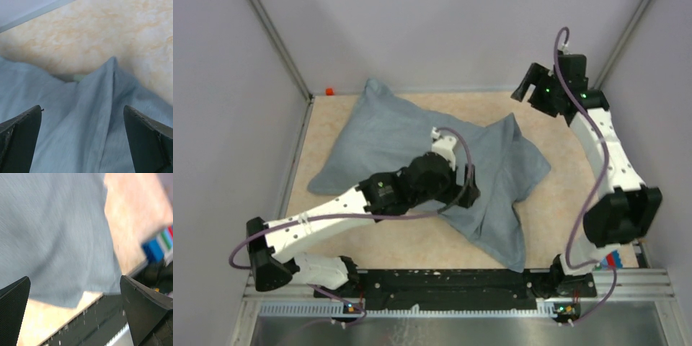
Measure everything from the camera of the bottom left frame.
(1) To grab the coloured blocks at x=160, y=239, do I steer left or right?
Solution: right
